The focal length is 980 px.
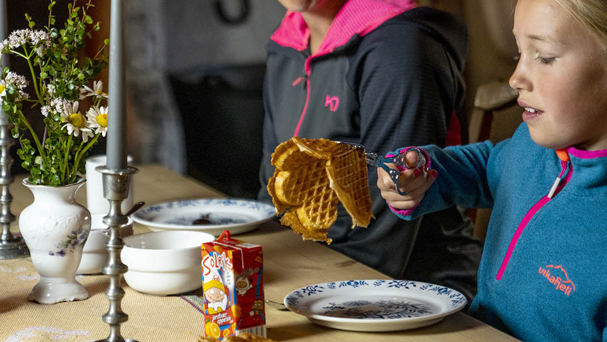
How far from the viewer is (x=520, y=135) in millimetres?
1569

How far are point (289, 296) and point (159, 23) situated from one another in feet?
9.51

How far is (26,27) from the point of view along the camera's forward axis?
416 cm

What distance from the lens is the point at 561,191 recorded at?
1.39 metres

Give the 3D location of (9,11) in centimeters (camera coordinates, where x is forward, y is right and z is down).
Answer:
(397, -121, -65)

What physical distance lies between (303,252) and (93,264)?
13.9 inches

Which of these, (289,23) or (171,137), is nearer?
(289,23)

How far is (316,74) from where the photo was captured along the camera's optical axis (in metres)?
2.04

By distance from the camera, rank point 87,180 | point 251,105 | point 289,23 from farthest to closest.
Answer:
point 251,105 > point 289,23 > point 87,180

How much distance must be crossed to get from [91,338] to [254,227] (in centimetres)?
62

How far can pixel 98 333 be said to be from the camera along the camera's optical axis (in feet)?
4.00

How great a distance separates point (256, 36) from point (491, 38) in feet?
3.77

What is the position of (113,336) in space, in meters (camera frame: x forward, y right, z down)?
(1.11, -0.22, 0.19)

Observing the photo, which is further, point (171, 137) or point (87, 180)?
point (171, 137)

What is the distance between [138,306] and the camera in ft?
4.34

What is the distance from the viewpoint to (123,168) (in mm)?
1075

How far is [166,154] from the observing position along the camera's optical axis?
4.18m

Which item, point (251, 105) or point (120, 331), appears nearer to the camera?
point (120, 331)

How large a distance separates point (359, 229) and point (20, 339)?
0.87m

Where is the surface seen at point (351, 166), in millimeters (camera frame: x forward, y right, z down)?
(1322, 63, -6)

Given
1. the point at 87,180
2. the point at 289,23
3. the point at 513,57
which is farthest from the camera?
the point at 289,23

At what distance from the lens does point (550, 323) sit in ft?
4.33

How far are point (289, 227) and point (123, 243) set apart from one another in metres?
0.72
